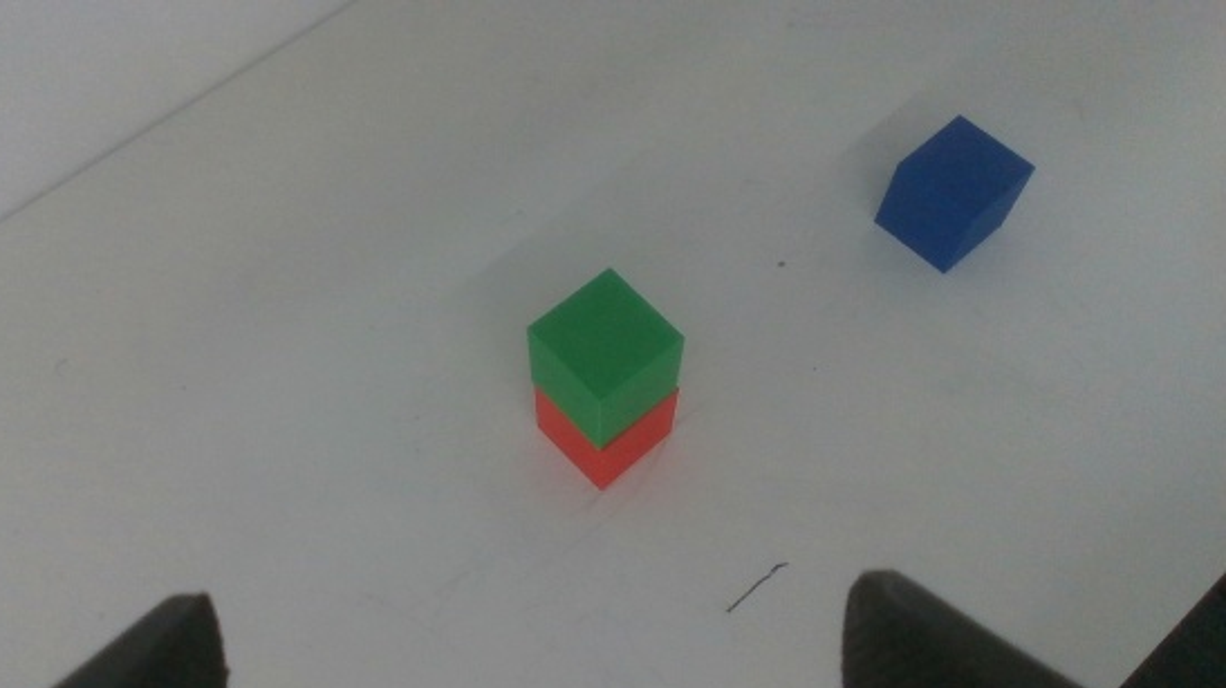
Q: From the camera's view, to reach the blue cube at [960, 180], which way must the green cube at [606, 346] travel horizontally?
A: Right.
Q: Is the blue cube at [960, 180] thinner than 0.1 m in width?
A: Yes.
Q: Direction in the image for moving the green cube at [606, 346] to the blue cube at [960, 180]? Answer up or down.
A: Up.
